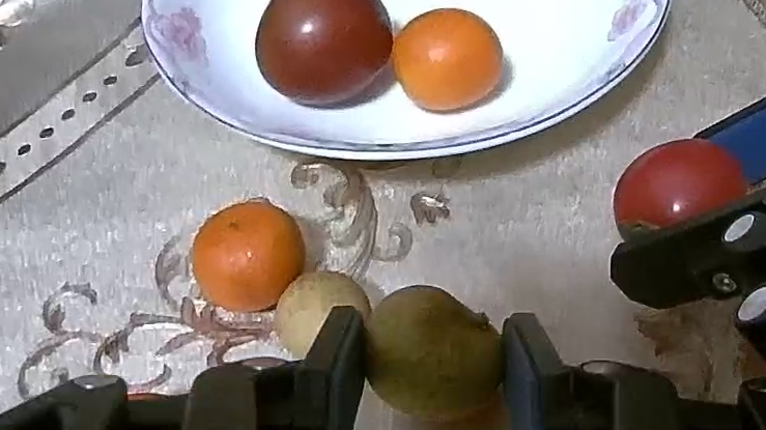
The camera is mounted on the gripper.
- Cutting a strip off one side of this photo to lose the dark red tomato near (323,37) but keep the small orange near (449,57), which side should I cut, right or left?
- Left
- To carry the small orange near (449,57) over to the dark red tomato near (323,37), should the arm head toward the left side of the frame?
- Yes
